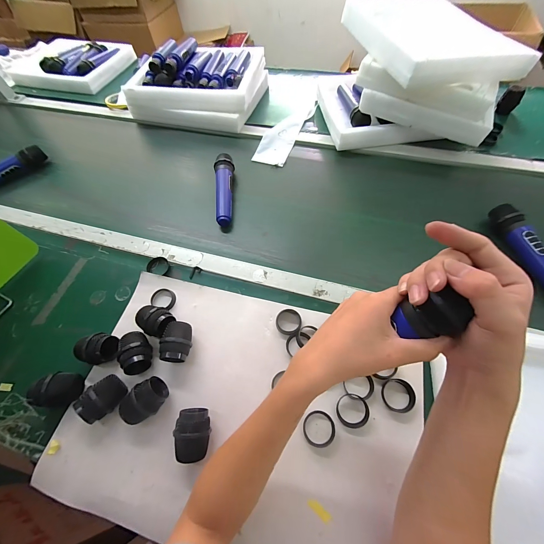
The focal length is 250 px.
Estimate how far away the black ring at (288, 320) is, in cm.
43.0
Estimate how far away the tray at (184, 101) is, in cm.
77.3
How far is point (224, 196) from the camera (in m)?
0.567
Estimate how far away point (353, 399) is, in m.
0.351
